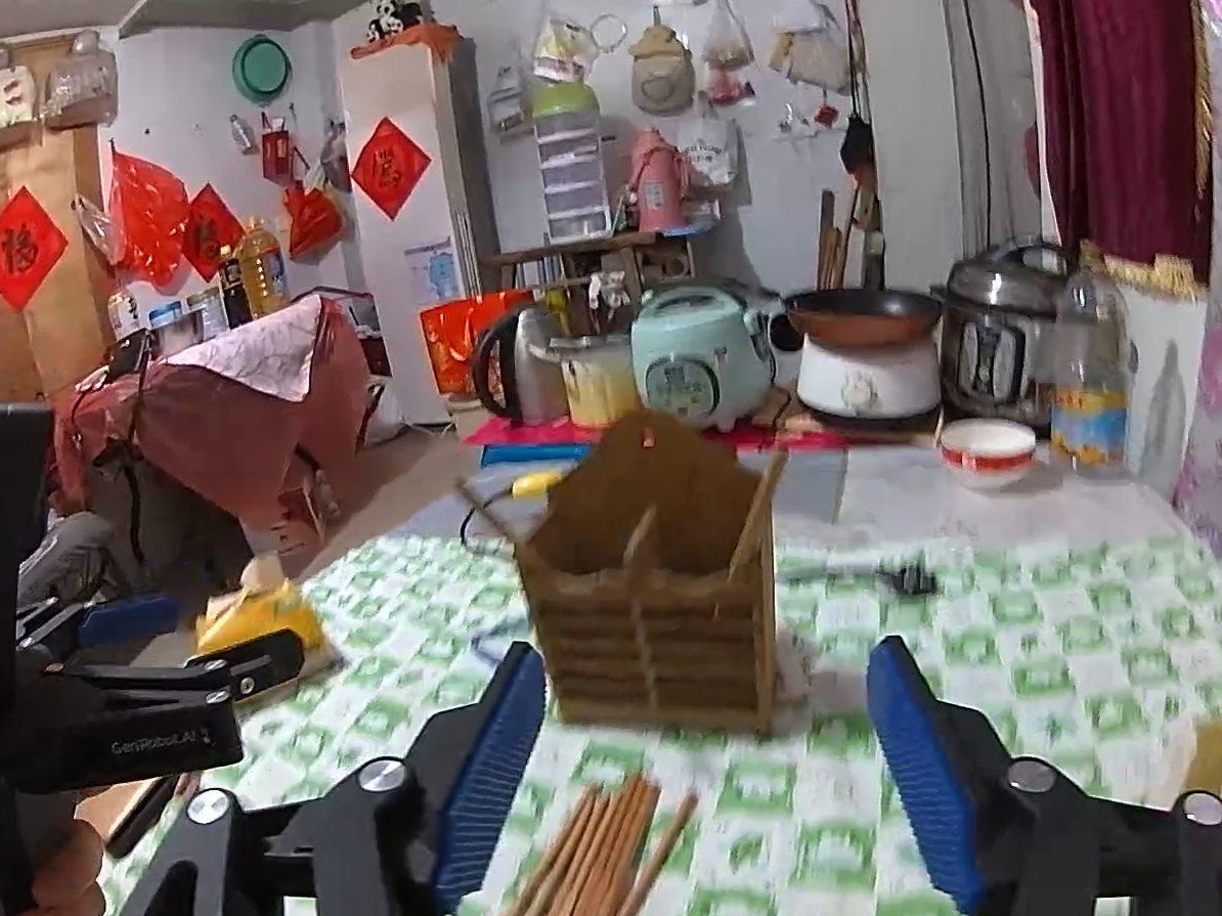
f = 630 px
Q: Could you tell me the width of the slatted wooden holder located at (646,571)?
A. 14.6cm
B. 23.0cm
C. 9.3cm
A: A
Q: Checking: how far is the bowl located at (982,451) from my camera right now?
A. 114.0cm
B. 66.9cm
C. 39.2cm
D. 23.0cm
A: B
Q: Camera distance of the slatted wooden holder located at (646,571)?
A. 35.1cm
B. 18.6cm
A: A
